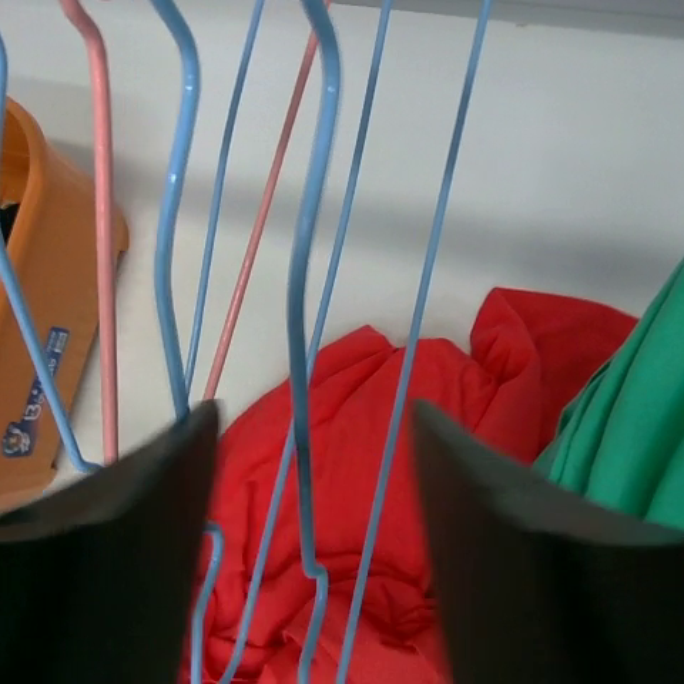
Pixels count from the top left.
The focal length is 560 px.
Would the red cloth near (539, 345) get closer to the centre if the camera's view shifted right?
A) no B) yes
B
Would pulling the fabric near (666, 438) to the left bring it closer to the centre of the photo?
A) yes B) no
A
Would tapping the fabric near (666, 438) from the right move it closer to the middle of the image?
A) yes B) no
A
